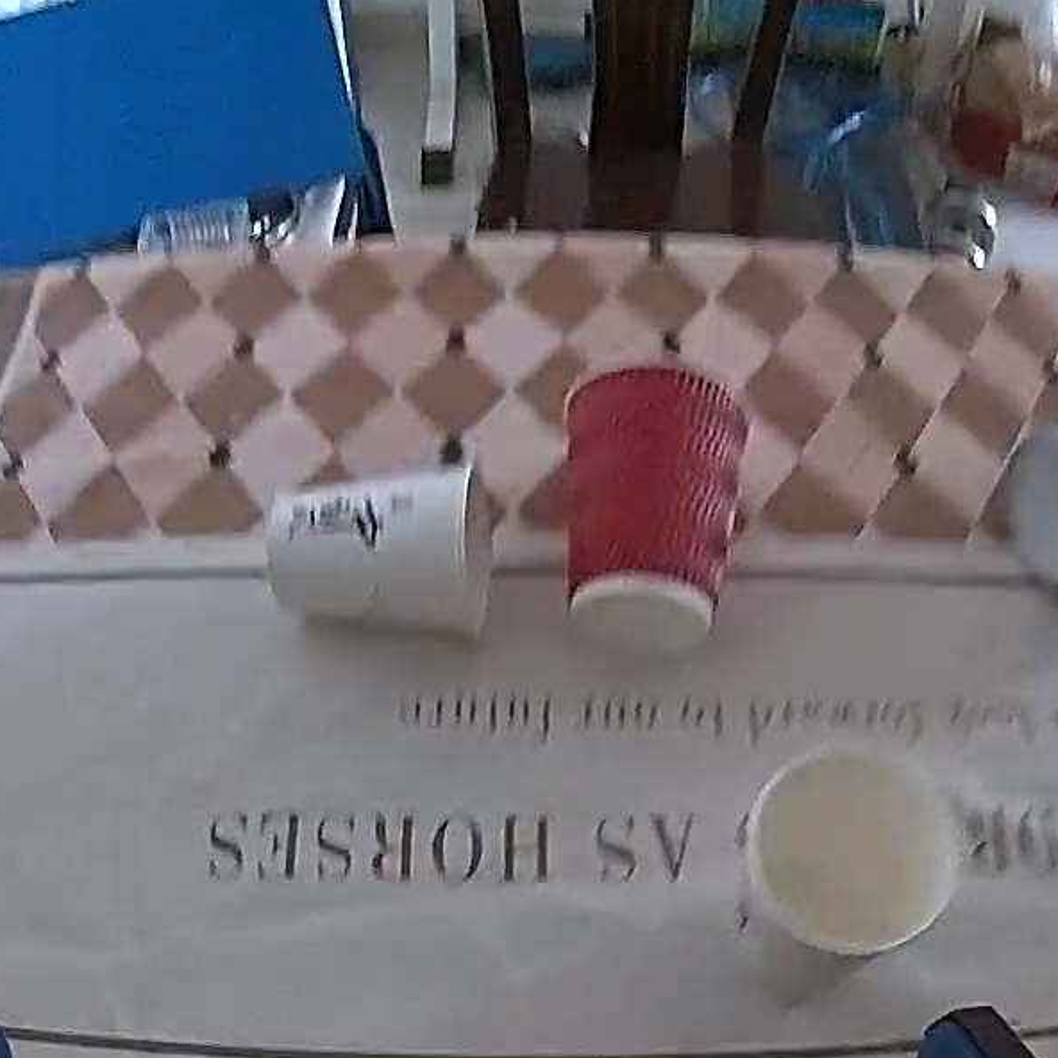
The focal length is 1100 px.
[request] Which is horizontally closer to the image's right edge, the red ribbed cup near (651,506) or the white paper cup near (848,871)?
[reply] The white paper cup
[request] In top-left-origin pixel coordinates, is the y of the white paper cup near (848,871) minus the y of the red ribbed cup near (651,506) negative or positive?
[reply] Positive
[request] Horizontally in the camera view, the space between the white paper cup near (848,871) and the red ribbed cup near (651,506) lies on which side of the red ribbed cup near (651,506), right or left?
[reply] Right
